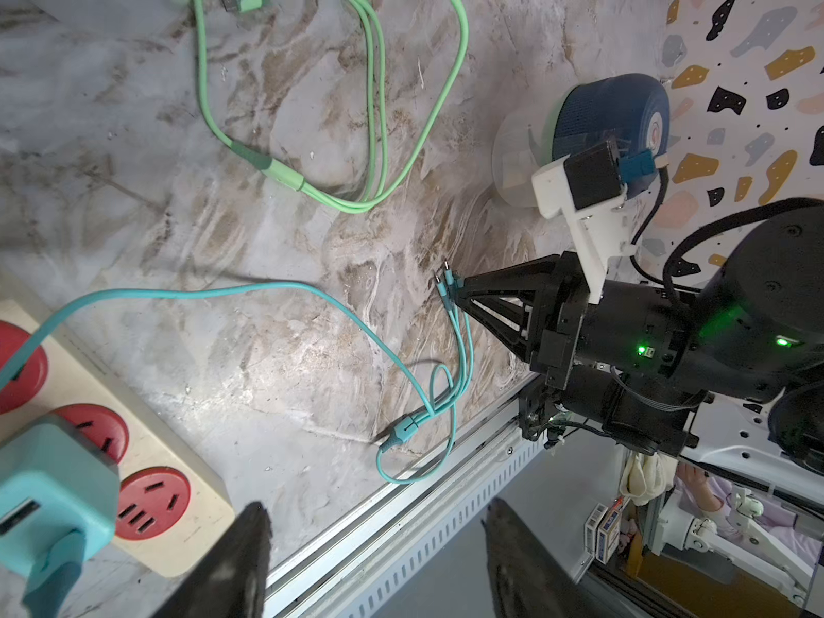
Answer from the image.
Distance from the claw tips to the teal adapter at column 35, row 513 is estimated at 11.2 cm.
